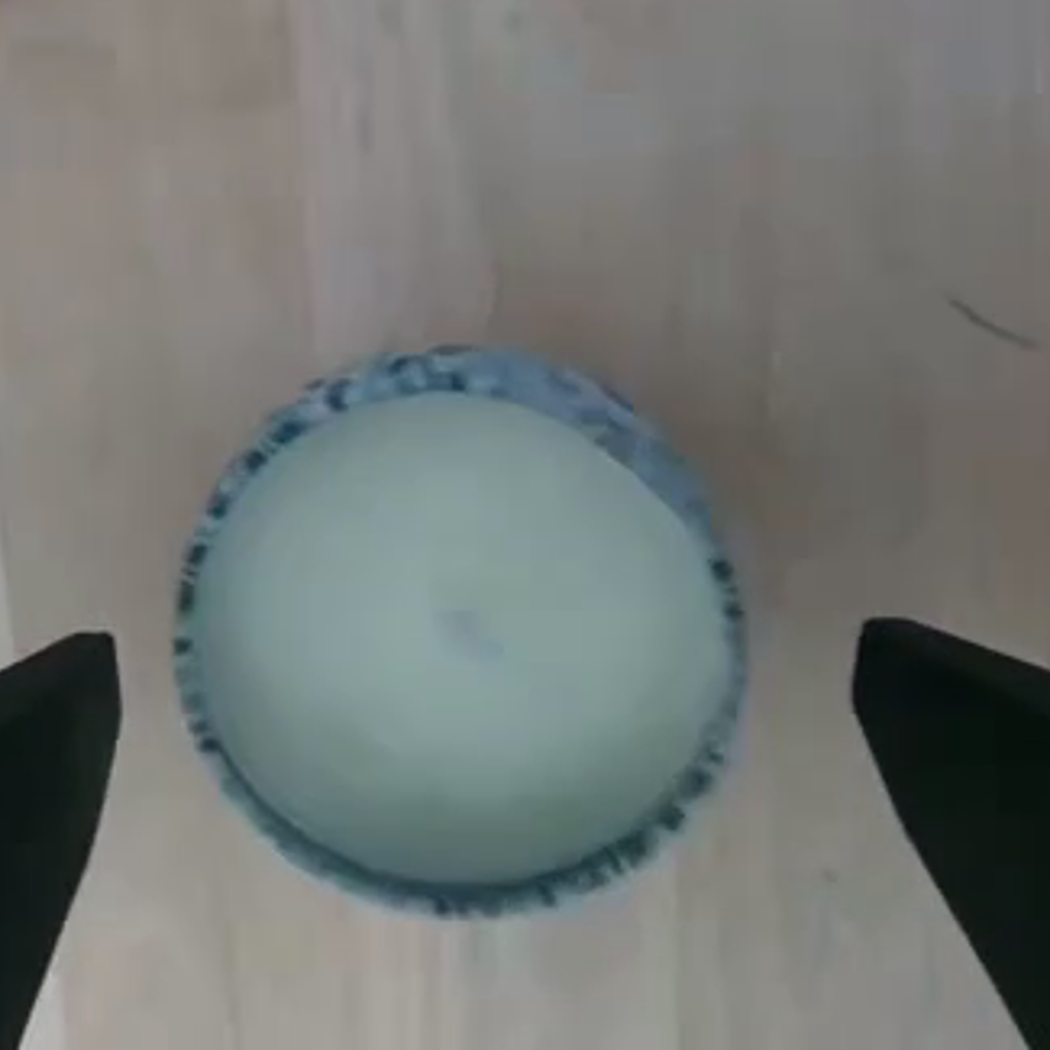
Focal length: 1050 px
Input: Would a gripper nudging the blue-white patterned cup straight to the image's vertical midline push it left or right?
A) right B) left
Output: A) right
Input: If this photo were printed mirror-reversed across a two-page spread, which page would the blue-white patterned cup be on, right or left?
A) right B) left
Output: A) right
